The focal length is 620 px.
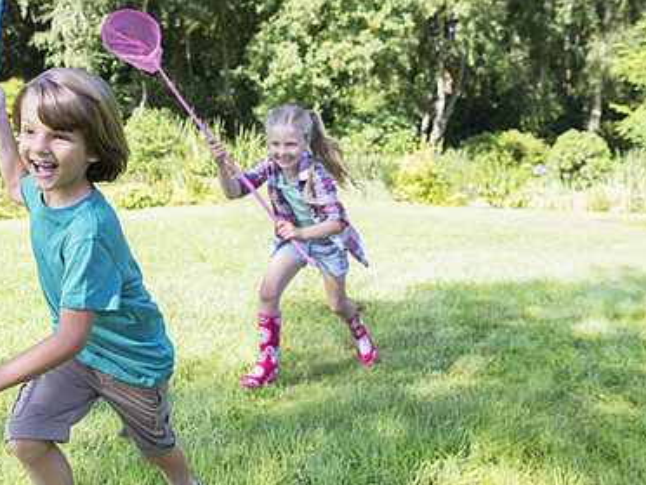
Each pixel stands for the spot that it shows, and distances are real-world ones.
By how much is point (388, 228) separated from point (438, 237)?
0.79 metres

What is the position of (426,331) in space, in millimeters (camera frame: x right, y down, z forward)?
(684, 592, 4287)

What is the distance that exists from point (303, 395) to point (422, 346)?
1.11 metres

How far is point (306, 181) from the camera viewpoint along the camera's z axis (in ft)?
11.4

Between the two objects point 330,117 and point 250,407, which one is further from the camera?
point 330,117

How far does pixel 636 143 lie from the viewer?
61.8ft

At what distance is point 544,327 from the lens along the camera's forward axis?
456 cm

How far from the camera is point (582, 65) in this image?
80.0ft

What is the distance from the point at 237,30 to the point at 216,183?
13358 millimetres

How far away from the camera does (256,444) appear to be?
8.47 ft

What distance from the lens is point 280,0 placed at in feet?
62.8

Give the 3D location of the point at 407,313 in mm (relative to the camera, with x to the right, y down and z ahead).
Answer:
(602, 515, 4622)

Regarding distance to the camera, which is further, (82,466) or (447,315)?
(447,315)

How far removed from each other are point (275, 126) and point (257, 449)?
66.7 inches

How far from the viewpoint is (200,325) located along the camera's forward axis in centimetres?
407

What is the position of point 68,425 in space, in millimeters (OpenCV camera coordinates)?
(-726, 520, 1724)

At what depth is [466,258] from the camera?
6893mm

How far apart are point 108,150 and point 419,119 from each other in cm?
2290

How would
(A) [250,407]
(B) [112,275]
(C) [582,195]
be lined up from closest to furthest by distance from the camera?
(B) [112,275] < (A) [250,407] < (C) [582,195]

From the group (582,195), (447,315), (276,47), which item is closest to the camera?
(447,315)

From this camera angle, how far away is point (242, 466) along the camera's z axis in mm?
2419

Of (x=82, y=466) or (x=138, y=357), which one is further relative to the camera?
(x=82, y=466)

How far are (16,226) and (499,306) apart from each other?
6217 mm
